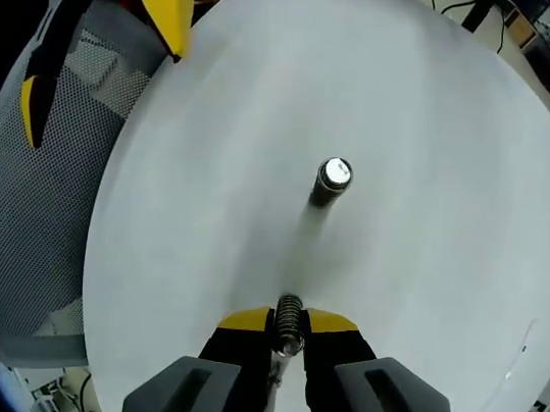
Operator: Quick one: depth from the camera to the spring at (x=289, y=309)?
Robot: 116 mm.
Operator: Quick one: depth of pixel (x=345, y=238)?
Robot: 137 mm.
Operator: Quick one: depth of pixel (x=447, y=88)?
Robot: 146 mm.
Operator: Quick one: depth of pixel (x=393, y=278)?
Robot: 129 mm.
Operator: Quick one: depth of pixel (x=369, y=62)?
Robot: 156 mm.
